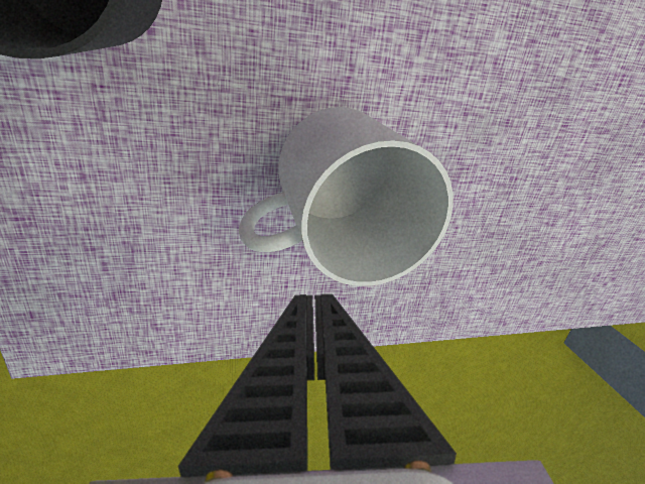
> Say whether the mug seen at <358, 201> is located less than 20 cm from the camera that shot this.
nope
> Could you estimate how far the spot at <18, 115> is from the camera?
around 22.9 cm
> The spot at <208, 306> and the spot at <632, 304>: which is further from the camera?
the spot at <632, 304>
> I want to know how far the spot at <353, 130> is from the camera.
around 21.3 cm
